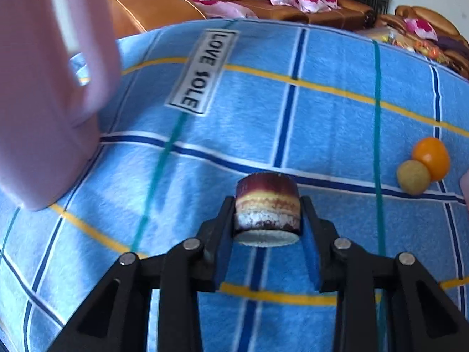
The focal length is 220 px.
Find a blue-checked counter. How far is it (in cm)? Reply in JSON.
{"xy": [344, 125], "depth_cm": 16.6}
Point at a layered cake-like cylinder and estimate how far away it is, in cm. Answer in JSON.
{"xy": [267, 207], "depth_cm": 9.6}
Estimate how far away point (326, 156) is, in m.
0.15
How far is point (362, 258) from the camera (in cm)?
6.9
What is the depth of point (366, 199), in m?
0.14
